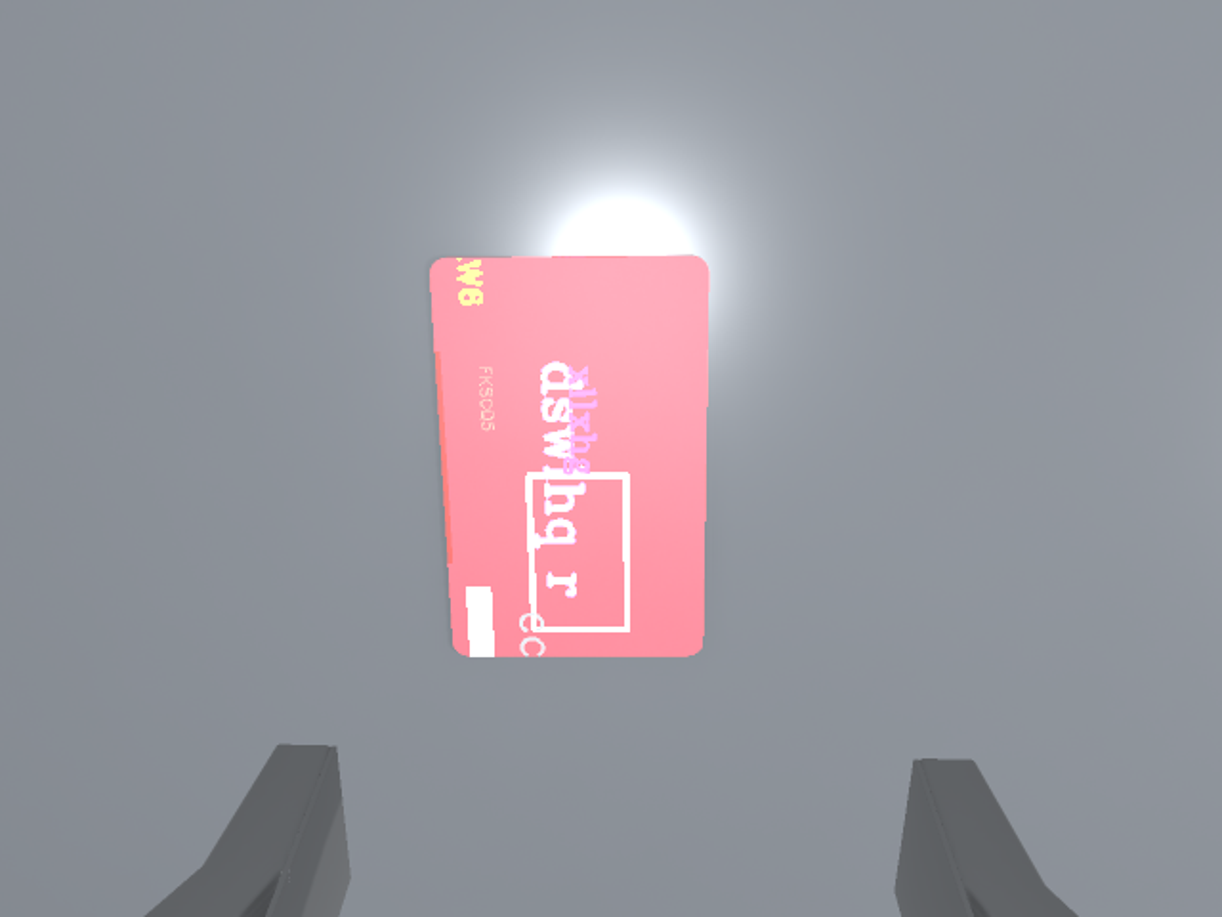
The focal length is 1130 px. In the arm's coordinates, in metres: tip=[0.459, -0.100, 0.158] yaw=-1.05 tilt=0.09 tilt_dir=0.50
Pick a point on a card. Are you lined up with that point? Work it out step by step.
Card: at (573, 451)
Spot straight below the gripper: (627, 507)
Gap right in the picture: about -0.011 m
Gap up in the picture: about 0.012 m
Picture right, in the arm's axes = (cos(yaw), sin(yaw)) = (cos(-1.05), sin(-1.05)) = (0.498, -0.867)
Picture up, in the arm's axes = (-sin(yaw), cos(yaw)) = (0.867, 0.498)
Move = gap right * picture right + gap up * picture up = -0.011 * (0.498, -0.867) + 0.012 * (0.867, 0.498) = (0.005, 0.016) m
New position = tip + move = (0.459, -0.100) + (0.005, 0.016) = (0.464, -0.084) m
Distance to move = sqrt(0.005^2 + 0.016^2) = 0.017 m
Lined up (within 0.02 m)? 0.017 < 0.02, so yes
